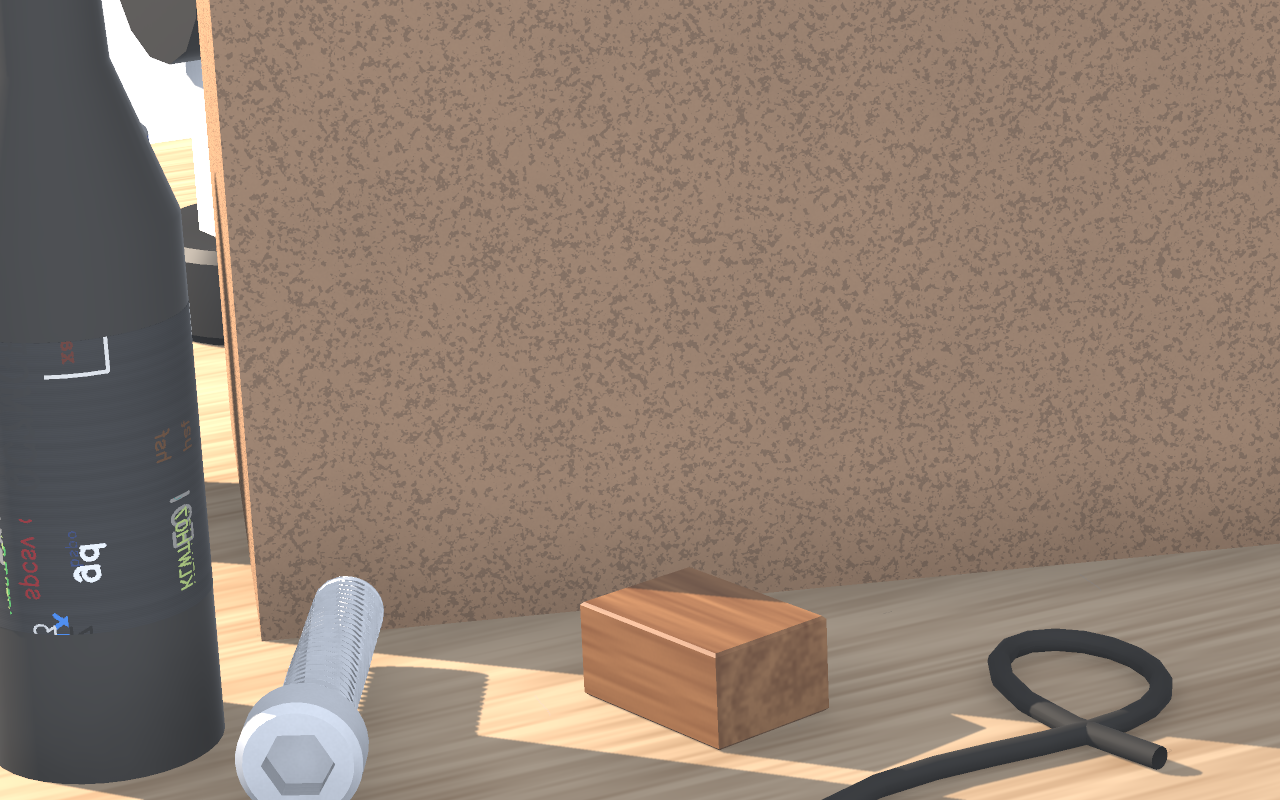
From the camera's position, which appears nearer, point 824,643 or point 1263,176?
point 824,643

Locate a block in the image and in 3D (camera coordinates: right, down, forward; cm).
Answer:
[705, 657], at (1.6, 6.4, 85.1)

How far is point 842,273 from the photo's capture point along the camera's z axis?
0.938m

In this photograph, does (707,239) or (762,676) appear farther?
(707,239)

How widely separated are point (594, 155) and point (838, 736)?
17.2 cm

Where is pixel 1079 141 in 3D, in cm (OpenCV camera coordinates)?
(12.1, -7.1, 93.8)

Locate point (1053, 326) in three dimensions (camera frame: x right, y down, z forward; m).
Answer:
(0.115, -0.020, 0.952)

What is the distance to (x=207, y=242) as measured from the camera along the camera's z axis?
4.023ft

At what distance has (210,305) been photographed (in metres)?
1.216

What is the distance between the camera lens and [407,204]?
2.997 feet

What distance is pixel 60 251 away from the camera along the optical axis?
813 mm

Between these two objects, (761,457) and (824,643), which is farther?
(761,457)

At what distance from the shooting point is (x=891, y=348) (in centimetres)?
94.7

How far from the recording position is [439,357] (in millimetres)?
927

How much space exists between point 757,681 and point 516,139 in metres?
0.163

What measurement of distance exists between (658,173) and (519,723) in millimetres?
155

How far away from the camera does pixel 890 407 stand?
95.2cm

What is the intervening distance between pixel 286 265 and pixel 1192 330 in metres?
0.254
